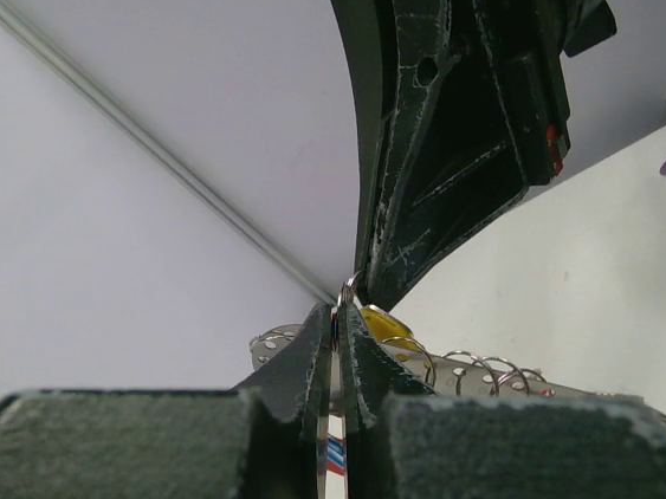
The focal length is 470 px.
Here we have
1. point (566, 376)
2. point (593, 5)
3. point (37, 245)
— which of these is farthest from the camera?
point (37, 245)

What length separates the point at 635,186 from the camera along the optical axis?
558 mm

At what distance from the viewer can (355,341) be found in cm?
10.9

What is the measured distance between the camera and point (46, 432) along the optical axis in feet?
0.11

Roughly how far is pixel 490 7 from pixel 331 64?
615 millimetres

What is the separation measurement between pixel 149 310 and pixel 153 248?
118 mm

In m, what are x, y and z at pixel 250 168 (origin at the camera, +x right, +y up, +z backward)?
(-0.161, 0.157, -0.905)

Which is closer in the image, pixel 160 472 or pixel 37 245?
pixel 160 472

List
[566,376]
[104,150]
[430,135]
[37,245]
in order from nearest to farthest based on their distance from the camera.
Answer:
[430,135]
[566,376]
[37,245]
[104,150]

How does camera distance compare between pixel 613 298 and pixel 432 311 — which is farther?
pixel 432 311

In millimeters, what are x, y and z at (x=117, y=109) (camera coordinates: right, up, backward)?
(-409, 266, -885)

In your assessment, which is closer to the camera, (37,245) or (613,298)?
(613,298)

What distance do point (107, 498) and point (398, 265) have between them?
0.14 metres

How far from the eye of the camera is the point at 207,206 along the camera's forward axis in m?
0.96

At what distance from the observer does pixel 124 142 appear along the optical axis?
35.12 inches

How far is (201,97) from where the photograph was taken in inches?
32.89

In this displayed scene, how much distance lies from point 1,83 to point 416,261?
0.90 metres

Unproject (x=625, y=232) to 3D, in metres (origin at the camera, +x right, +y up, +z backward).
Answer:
(0.333, 0.019, -0.520)

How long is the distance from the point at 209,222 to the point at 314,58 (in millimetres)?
395

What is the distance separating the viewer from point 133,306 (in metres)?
0.77

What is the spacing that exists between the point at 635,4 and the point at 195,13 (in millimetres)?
624

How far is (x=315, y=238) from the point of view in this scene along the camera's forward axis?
3.189 ft

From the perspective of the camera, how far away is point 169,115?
87.9 centimetres
